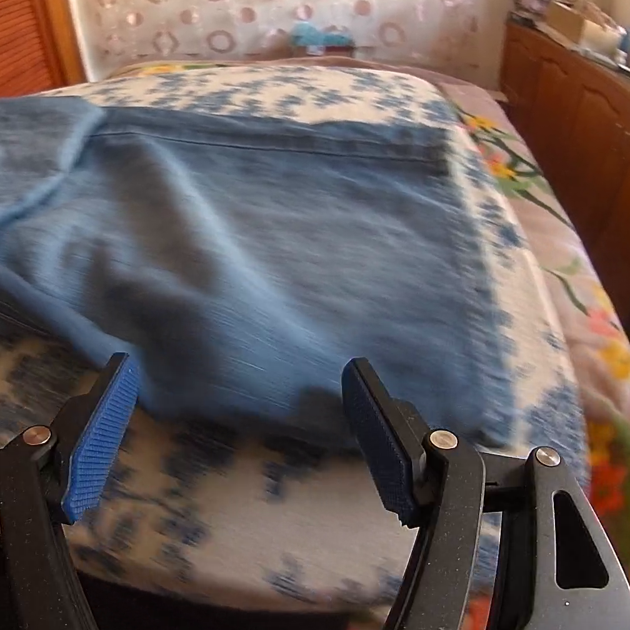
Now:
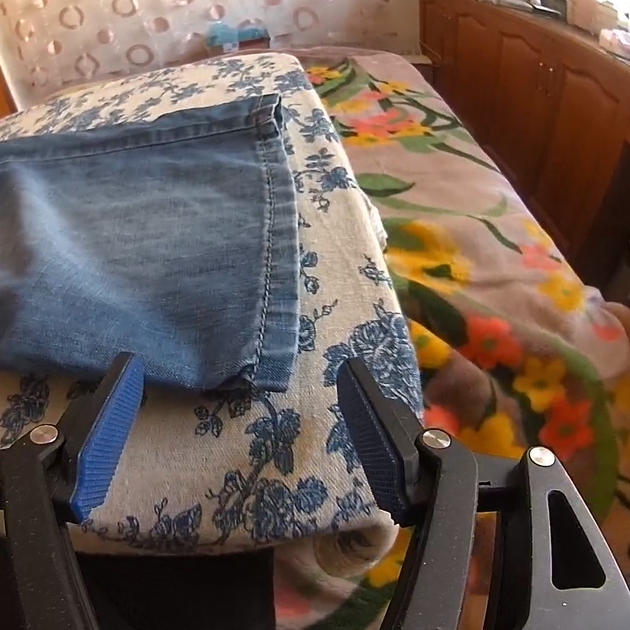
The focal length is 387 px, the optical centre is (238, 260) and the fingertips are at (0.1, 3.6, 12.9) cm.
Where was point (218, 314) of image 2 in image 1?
[442, 371]
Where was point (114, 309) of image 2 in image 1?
[324, 348]
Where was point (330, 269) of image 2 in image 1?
[522, 331]
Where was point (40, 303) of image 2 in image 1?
[233, 328]
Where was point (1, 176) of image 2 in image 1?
[128, 148]
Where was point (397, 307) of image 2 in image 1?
[571, 376]
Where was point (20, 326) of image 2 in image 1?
[208, 354]
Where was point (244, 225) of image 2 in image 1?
[444, 273]
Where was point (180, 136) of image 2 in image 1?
[349, 151]
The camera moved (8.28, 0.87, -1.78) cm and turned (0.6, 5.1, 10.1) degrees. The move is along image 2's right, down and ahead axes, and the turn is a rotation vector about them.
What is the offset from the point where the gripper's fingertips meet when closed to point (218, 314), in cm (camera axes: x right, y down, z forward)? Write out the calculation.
Match in image 1: (442, 371)
Lens distortion: too large to triangulate
Depth by eye ≈ 15.6 cm
Right of the camera = (x - centre x) * depth / focal length = (218 - 238) * 15.6 / 387 = -0.8 cm
Down from the camera = (y - centre y) * depth / focal length = (314 - 260) * 15.6 / 387 = 2.2 cm
From the fingertips = (right, down, depth) - fingertips = (-0.8, 2.2, 15.6) - (0.1, 3.6, 12.9) = (-0.9, -1.4, 2.7) cm
Between the fingers? no
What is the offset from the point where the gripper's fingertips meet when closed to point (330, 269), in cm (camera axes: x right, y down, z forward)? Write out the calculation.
Match in image 1: (522, 331)
Lens distortion: too large to triangulate
Depth by eye ≈ 17.3 cm
Right of the camera = (x - centre x) * depth / focal length = (330 - 238) * 17.3 / 387 = 4.1 cm
Down from the camera = (y - centre y) * depth / focal length = (269 - 260) * 17.3 / 387 = 0.4 cm
From the fingertips = (right, down, depth) - fingertips = (4.1, 0.4, 17.3) - (0.1, 3.6, 12.9) = (4.0, -3.2, 4.4) cm
Between the fingers? no
